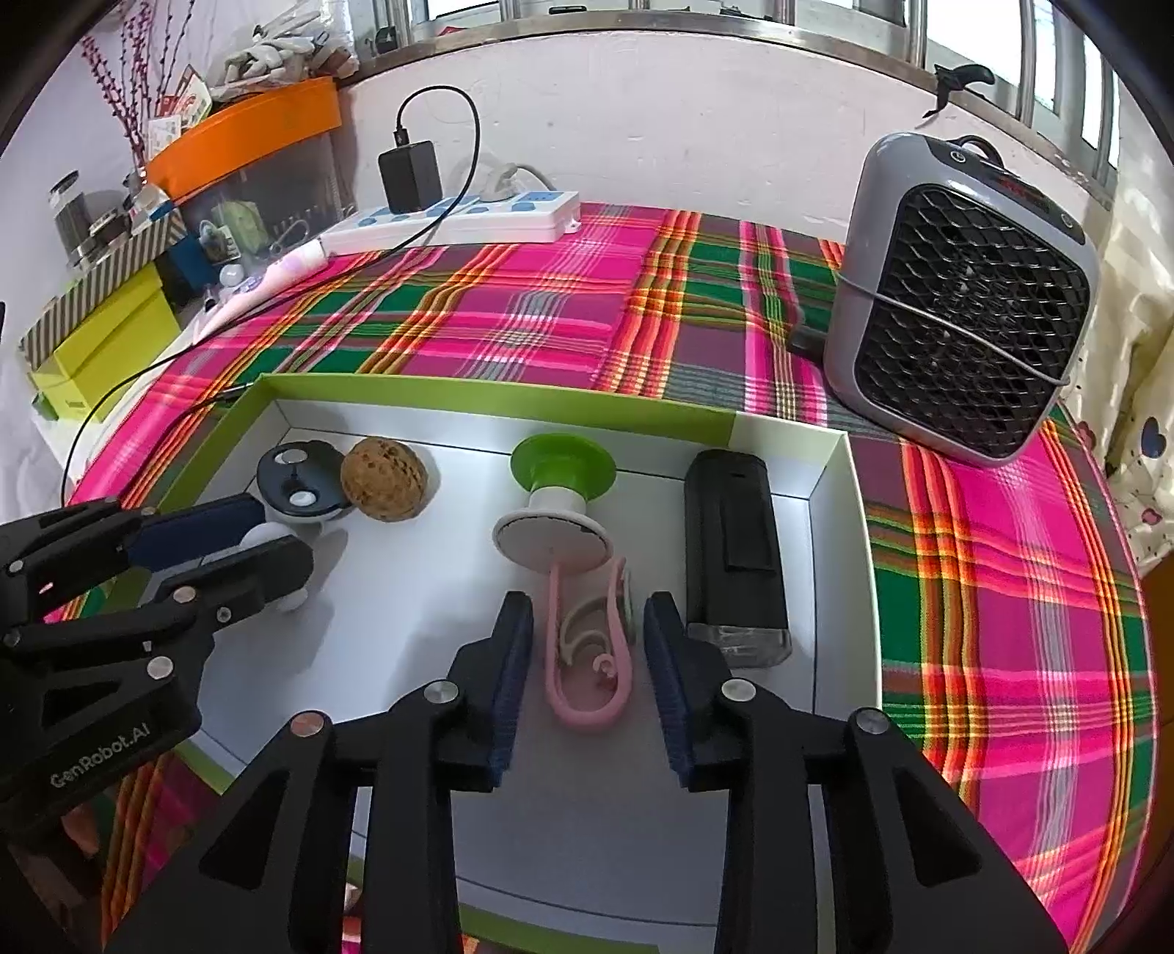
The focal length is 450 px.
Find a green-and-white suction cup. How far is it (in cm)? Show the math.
Pixel: (564, 472)
Endpoints: (552, 567), (556, 433)
Apparent size = √((556 − 552)² + (567 − 433)²) = 134 px
Physical size ≈ 3.9 cm
Distance = focal length × physical size ÷ apparent size = 450 × 3.9 ÷ 134 = 13.1 cm
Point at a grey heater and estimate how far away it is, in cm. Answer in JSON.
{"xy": [923, 263], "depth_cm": 11.2}
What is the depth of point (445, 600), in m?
0.135
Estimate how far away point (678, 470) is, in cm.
15.3
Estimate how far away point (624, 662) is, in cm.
10.4
